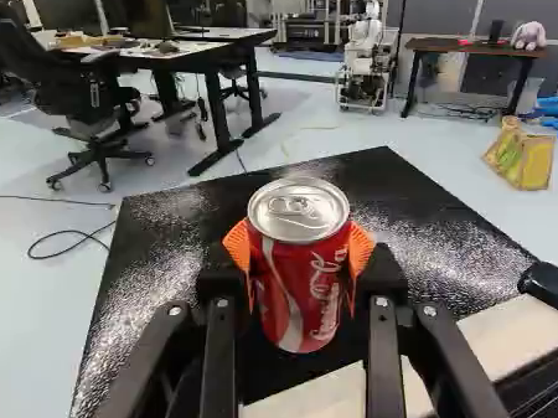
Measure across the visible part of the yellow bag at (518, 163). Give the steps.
True size ≈ 30.3 cm
Edges: (509, 182), (532, 136)
Size in pixels = sqrt((532 - 509)^2 + (182 - 136)^2) = 51 px
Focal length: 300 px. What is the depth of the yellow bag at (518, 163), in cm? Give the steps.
Depth = focal length * true size / size in pixels = 300 * 30.3 / 51 = 178.2 cm
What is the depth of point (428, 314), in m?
0.122
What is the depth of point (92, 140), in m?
1.996
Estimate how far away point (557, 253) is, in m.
1.393
